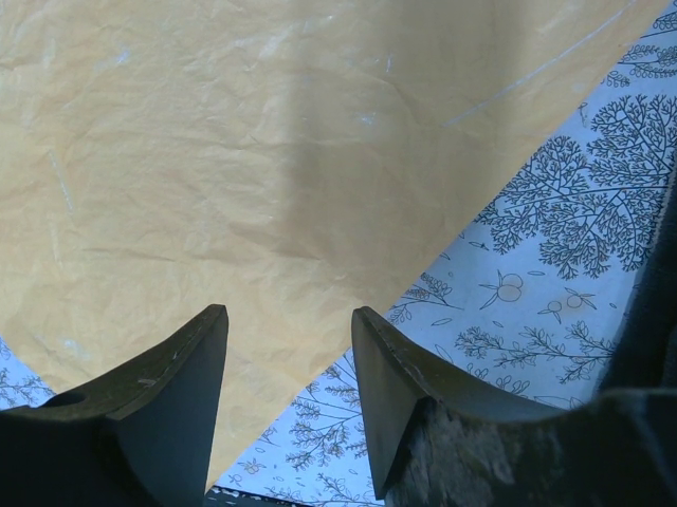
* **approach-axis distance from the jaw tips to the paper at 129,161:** 13.7 centimeters
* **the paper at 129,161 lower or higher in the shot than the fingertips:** Higher
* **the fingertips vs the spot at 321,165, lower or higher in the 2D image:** Lower
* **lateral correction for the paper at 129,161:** Left
